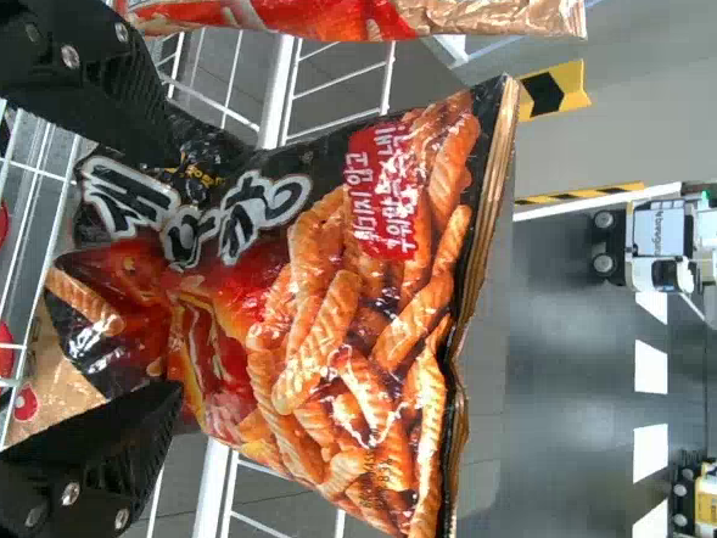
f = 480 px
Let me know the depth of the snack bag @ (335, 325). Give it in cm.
14.2 cm.

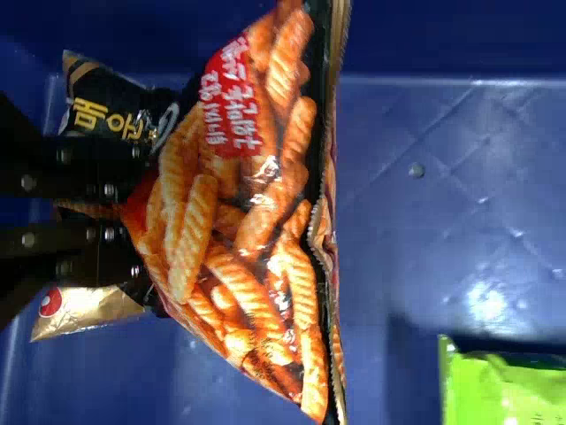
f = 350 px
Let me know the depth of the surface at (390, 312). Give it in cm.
18.8 cm.

